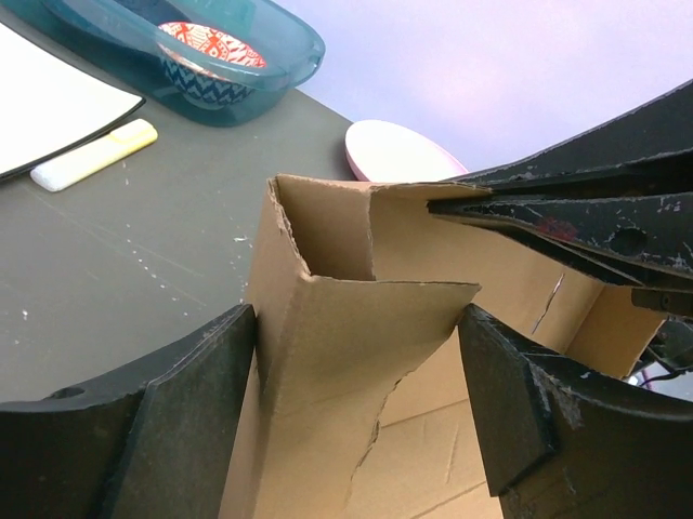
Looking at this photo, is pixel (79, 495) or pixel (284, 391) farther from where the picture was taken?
Pixel (284, 391)
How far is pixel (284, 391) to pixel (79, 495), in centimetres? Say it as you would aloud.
Seven centimetres
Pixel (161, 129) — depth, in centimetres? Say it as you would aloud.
Forty-two centimetres
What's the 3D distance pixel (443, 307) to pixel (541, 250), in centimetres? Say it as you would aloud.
Six centimetres
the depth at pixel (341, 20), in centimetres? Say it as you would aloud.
Fifty-nine centimetres
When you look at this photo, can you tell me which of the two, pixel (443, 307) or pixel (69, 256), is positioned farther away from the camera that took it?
Pixel (69, 256)
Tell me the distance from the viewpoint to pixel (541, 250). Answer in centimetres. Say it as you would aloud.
Seventeen centimetres
